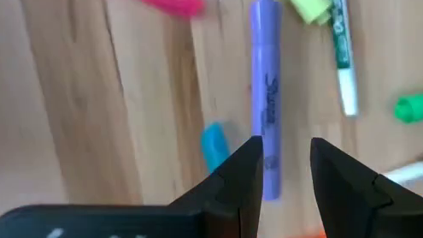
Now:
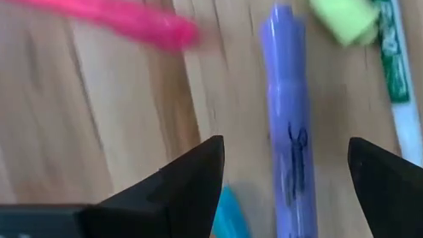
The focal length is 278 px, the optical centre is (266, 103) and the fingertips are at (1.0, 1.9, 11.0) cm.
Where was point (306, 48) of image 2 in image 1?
[281, 24]
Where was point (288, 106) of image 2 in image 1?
[266, 63]
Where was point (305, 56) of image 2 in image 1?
[280, 29]
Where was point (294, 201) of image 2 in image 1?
[267, 130]
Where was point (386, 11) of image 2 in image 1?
[337, 4]
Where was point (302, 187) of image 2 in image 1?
[273, 120]
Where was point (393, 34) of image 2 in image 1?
[341, 20]
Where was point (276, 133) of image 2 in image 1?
[256, 82]
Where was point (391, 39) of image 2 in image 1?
[339, 23]
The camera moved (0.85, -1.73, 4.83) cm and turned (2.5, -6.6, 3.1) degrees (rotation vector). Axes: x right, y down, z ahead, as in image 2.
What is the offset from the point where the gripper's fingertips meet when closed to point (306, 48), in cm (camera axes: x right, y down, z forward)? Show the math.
Match in image 1: (281, 24)
Lens distortion: small
With the camera's turn undone = (281, 24) rotated by (-2.5, 6.6, -3.1) degrees = (309, 35)
Shift in y = 35 - 48 = -13 px
Pixels from centre = 35 - 103 = -68 px
Depth = (focal length * move down - pixels from centre * move ahead) / shift = (278 * (-1.73) - (-68) * 4.83) / (-13) = (-480.94 - (-328.44)) / (-13) = -152.5 / (-13) = 11.7 cm
Right of the camera = (x - centre x) * depth / focal length = (306 - 266) * 11.7 / 278 = 1.7 cm
Down from the camera = (y - centre y) * depth / focal length = (48 - 103) * 11.7 / 278 = -2.3 cm
Offset = (right, down, depth) - fingertips = (1.7, -2.3, 11.7) - (1.0, 1.9, 11.0) = (0.7, -4.2, 0.7) cm
Between the fingers? no
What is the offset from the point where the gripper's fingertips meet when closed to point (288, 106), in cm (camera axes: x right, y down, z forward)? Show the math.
Match in image 1: (266, 63)
Lens distortion: small
With the camera's turn undone = (266, 63) rotated by (-2.5, 6.6, -3.1) degrees = (296, 74)
Shift in y = 74 - 106 = -32 px
Pixels from centre = 74 - 103 = -29 px
Depth = (focal length * move down - pixels from centre * move ahead) / shift = (278 * (-1.73) - (-29) * 4.83) / (-32) = (-480.94 - (-140.07)) / (-32) = -340.87 / (-32) = 10.7 cm
Right of the camera = (x - centre x) * depth / focal length = (288 - 266) * 10.7 / 278 = 0.8 cm
Down from the camera = (y - centre y) * depth / focal length = (106 - 103) * 10.7 / 278 = 0.1 cm
Offset = (right, down, depth) - fingertips = (0.8, 0.1, 10.7) - (1.0, 1.9, 11.0) = (-0.2, -1.8, -0.3) cm
Between the fingers? maybe
